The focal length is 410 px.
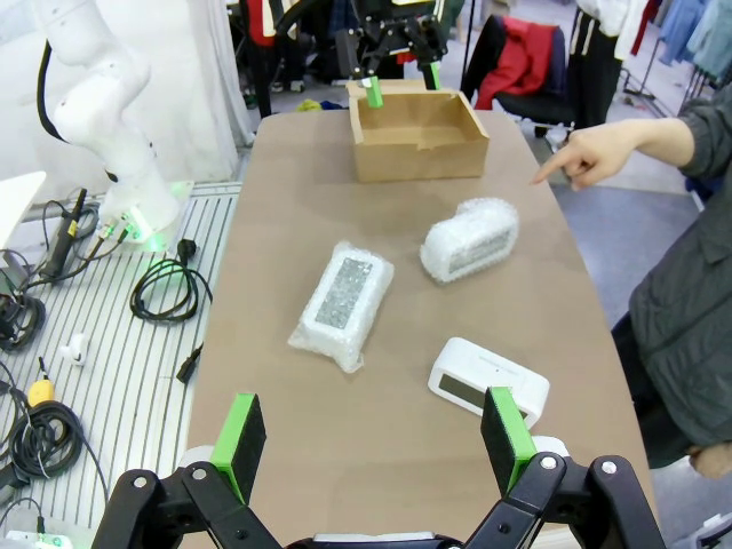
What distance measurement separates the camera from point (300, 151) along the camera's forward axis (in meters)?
0.83

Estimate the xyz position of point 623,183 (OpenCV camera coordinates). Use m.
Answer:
(1.622, -0.624, 2.243)

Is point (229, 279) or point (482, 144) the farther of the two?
point (482, 144)

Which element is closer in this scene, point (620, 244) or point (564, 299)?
point (564, 299)

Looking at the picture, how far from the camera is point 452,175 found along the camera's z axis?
29.99 inches

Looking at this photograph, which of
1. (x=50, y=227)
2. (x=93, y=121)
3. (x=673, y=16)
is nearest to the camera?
(x=93, y=121)

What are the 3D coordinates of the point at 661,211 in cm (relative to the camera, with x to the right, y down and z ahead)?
(183.6, -44.5, 212.3)

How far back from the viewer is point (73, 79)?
1385 millimetres

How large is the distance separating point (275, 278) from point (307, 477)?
0.990 ft

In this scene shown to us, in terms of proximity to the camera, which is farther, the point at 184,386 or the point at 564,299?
the point at 184,386

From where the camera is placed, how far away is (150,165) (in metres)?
0.78

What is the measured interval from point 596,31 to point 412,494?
225.9 cm

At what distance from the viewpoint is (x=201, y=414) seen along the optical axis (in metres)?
0.49

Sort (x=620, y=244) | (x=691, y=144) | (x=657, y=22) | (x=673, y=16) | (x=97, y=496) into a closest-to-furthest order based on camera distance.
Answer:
(x=691, y=144), (x=97, y=496), (x=620, y=244), (x=673, y=16), (x=657, y=22)

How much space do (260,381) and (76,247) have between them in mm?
704

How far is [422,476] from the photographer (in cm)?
44.5

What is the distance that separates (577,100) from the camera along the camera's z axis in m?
2.02

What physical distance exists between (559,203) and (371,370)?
197.0 centimetres

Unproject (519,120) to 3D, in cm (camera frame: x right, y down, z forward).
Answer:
(105.0, -111.1, 259.8)

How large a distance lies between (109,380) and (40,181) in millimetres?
616

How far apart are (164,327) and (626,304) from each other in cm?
188.5

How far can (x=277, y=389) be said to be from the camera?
51.5cm

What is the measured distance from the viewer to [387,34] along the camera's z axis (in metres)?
0.43
